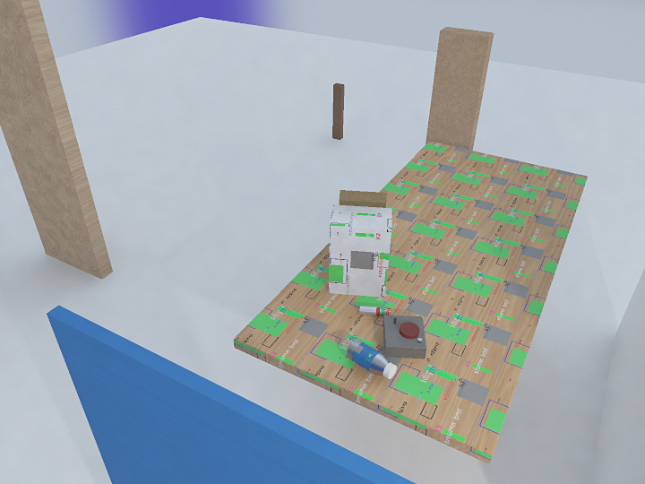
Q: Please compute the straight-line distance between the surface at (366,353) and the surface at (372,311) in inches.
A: 6.3 inches
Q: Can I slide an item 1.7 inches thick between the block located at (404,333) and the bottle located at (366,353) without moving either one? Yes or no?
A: no
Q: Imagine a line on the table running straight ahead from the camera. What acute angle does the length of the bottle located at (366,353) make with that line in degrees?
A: 50 deg
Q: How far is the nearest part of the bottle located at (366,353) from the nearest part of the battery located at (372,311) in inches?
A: 4.2 inches
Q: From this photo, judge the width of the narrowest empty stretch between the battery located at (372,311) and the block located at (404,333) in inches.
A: 0.8 inches
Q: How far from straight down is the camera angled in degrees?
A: 55 deg
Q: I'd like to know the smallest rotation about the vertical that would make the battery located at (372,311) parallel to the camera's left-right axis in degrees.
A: 6 deg
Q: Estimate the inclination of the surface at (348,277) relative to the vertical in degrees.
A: 0 deg
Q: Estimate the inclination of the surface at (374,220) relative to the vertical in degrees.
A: 90 deg
